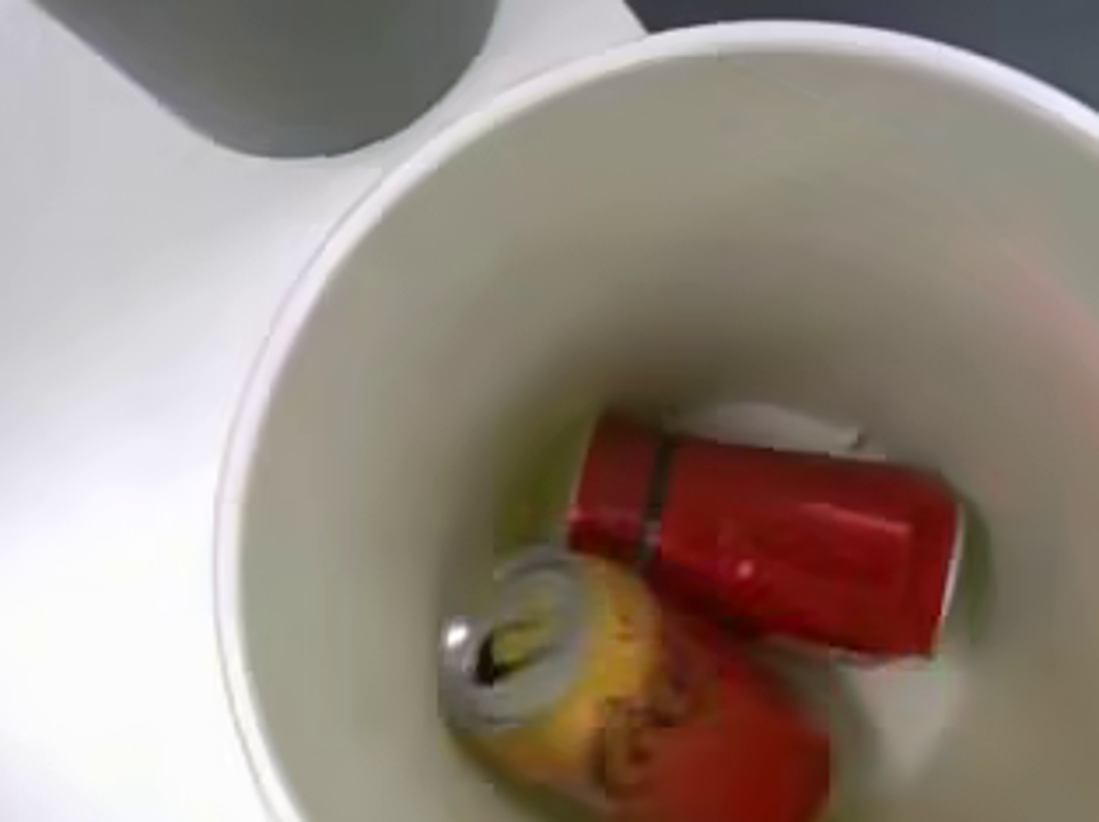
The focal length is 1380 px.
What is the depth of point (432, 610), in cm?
39.1
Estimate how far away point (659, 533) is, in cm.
42.2
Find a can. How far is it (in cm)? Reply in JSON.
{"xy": [593, 687], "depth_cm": 37.0}
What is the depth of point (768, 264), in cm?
36.0
